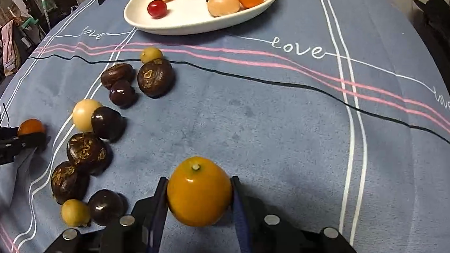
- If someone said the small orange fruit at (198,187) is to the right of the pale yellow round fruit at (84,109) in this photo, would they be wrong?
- No.
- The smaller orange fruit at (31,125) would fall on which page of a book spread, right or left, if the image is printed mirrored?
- Right.
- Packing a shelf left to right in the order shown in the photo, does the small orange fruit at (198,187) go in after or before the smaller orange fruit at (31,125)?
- After.
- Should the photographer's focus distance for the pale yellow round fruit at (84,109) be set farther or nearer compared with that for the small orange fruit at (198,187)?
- Farther.
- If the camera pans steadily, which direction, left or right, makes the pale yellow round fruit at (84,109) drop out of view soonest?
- Right.
